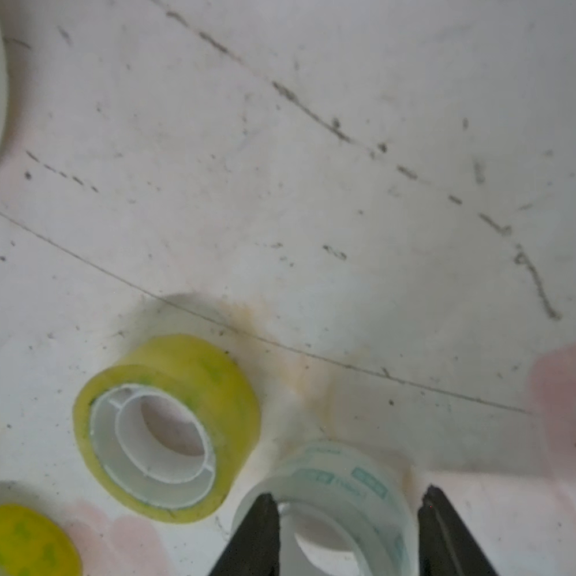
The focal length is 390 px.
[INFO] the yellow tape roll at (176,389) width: 1.9 in.
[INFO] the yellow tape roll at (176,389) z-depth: 3.7 in.
